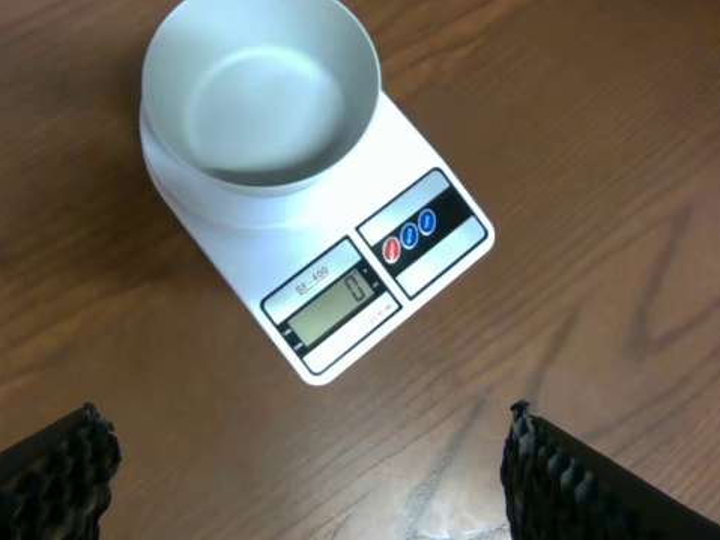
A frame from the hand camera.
**How far is the scale @ x=337, y=245 from where the fingertips are?**
About 8.1 inches straight-line.

